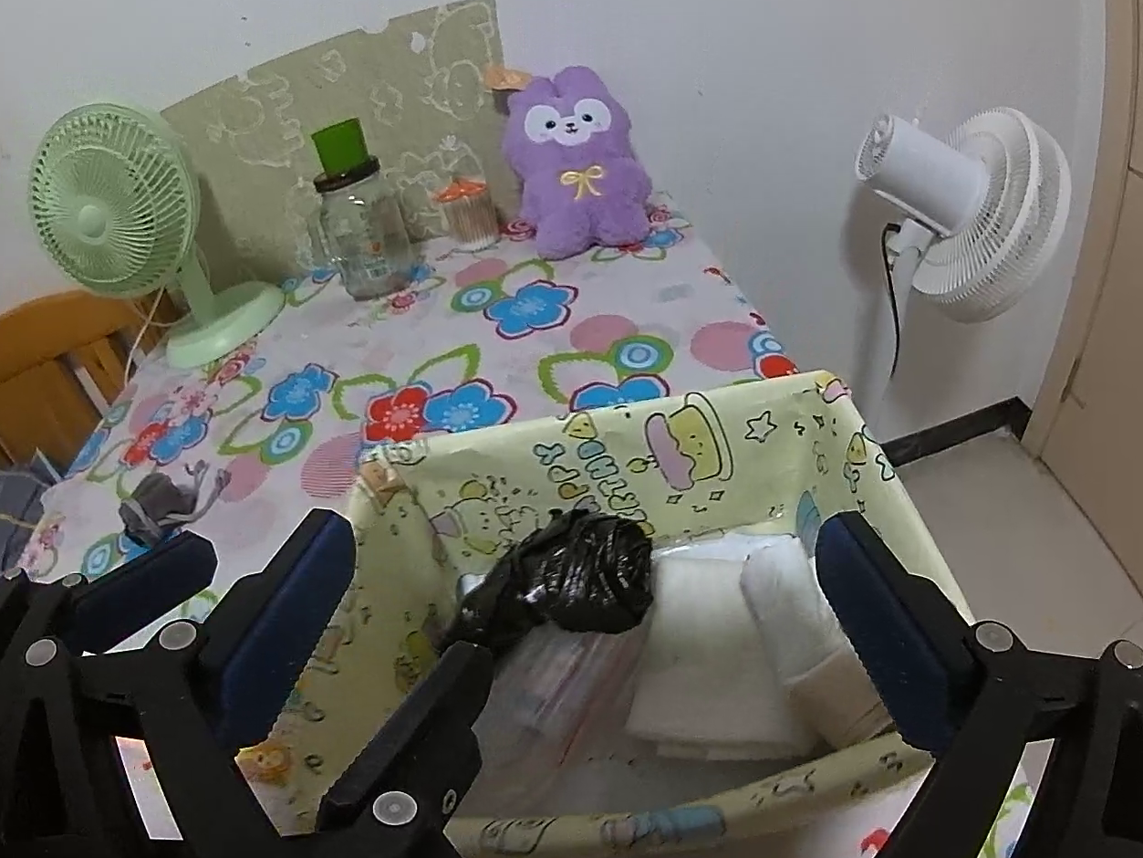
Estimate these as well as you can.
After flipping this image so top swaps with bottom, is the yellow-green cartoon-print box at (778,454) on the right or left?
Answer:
right
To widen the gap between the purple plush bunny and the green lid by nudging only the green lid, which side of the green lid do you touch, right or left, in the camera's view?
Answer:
right
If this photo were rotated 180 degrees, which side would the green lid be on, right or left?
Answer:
right
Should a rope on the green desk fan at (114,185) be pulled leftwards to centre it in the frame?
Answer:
no
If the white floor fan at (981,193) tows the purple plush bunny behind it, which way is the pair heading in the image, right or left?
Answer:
right
